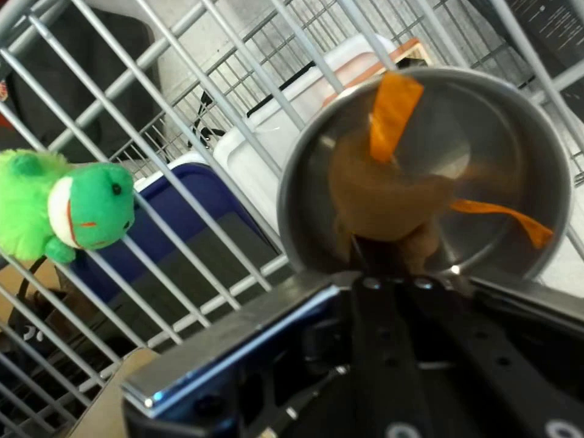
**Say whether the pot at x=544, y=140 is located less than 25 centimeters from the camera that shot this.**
Yes

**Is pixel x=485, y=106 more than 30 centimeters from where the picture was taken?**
No

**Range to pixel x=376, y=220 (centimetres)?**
17 centimeters

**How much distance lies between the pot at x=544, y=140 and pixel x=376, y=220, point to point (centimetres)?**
6 centimeters

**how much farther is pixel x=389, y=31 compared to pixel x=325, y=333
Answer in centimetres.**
60 centimeters

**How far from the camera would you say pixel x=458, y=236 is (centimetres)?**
17 centimeters

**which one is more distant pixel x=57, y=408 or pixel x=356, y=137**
Pixel x=57, y=408

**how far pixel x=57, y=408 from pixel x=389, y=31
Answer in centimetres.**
69 centimeters

